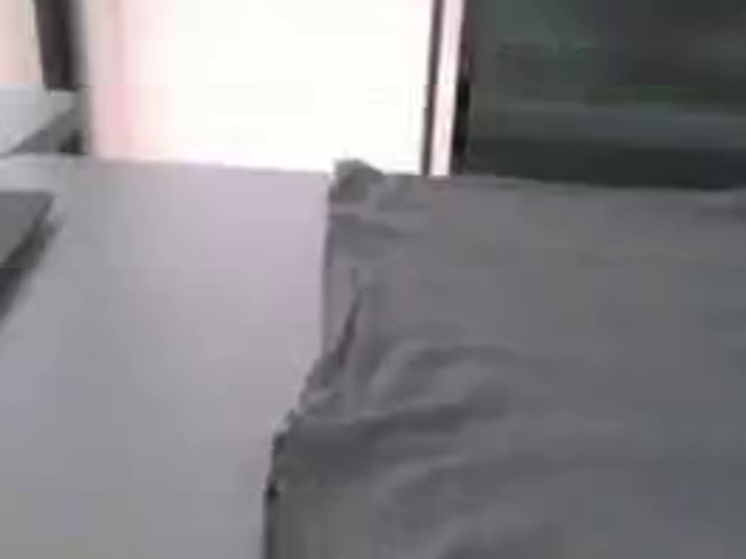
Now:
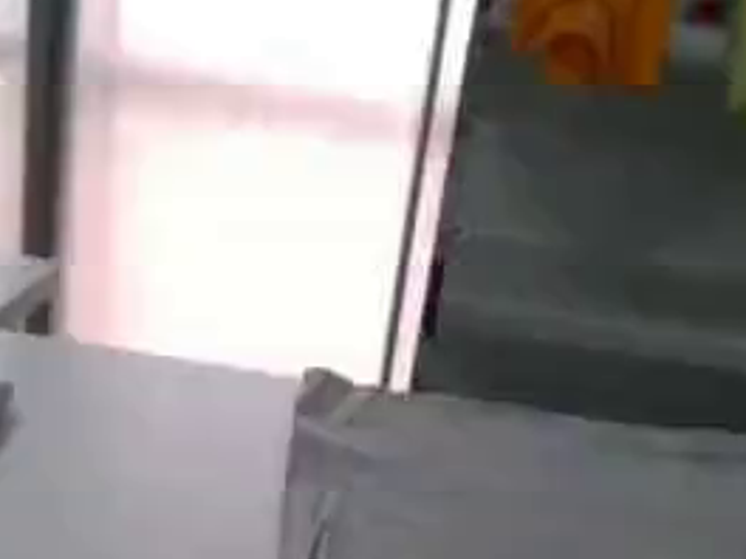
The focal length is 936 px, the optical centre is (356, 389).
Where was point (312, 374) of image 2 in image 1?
[342, 166]
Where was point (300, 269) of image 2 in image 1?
[328, 101]
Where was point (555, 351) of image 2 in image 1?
[594, 159]
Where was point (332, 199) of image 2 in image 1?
[353, 23]
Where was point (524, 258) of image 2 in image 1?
[556, 61]
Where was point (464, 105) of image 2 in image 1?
out of view
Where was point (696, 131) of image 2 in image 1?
out of view
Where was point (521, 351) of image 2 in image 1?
[559, 162]
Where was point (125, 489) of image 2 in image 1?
[169, 274]
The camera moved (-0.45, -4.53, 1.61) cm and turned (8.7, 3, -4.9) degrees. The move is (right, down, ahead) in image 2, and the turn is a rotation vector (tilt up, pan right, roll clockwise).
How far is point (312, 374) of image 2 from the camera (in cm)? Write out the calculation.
In image 1: (342, 166)
Lens distortion: small
With the camera's turn undone = (342, 166) rotated by (-8.7, -3, 4.9) degrees = (306, 309)
Parallax in y = 309 - 374 = -65 px
Pixels from centre = 309 - 389 = -80 px
Depth = (focal length × move down - pixels from centre × move ahead) / parallax = (936 × (-4.53) - (-80) × 1.61) / (-65) = (-4240.08 - (-128.8)) / (-65) = -4111.28 / (-65) = 63.3 cm
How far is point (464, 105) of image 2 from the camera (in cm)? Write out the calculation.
In image 1: out of view, so can't triangulate
Depth by eye ≈ 101.8 cm
